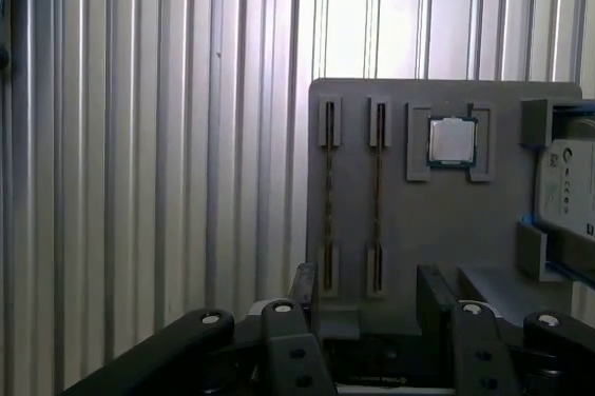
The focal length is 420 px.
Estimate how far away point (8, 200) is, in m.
0.320
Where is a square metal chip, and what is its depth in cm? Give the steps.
Pixel: (450, 133)
Opposite edges: (452, 117), (452, 166)
Apparent span = 166 − 117 = 49 px
Real span ≈ 3.6 cm
Depth = focal length × real span / apparent span = 420 × 3.6 / 49 = 30.9 cm
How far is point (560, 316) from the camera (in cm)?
10.8
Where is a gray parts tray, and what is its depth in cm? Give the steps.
Pixel: (446, 217)
Opposite edges: (308, 205), (532, 208)
Apparent span = √((532 − 308)² + (208 − 205)²) = 224 px
Real span ≈ 17.0 cm
Depth = focal length × real span / apparent span = 420 × 17.0 / 224 = 31.9 cm
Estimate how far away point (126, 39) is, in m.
0.314
